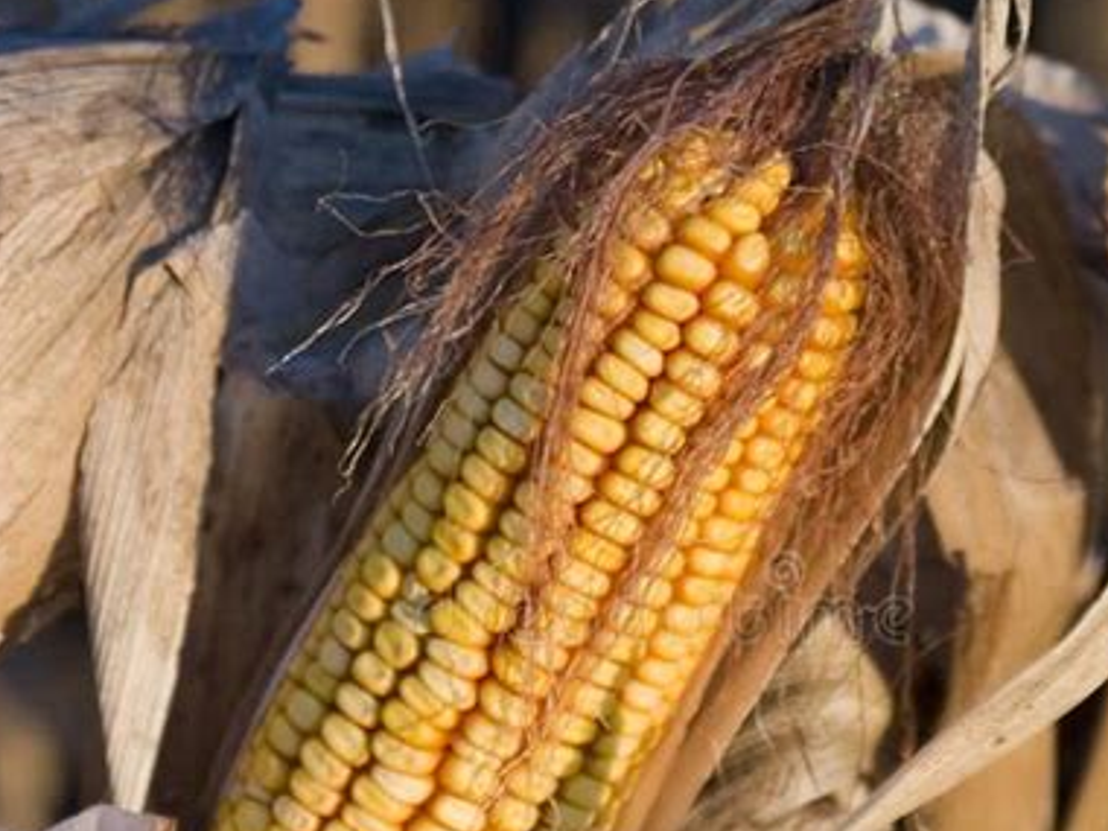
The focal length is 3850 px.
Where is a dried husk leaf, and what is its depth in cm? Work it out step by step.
Position in the image: (153, 491)
Opposite edges: (118, 800), (228, 199)
Size in pixels = √((228 - 118)² + (800 - 199)²) = 611 px
Real size ≈ 9.2 cm
Distance from the camera = focal length × real size / size in pixels = 3850 × 9.2 / 611 = 58.0 cm
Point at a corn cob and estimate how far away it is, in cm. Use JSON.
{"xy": [505, 672], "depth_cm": 53.7}
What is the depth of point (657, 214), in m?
0.525
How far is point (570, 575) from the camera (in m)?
0.533
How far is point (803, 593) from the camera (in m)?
0.556
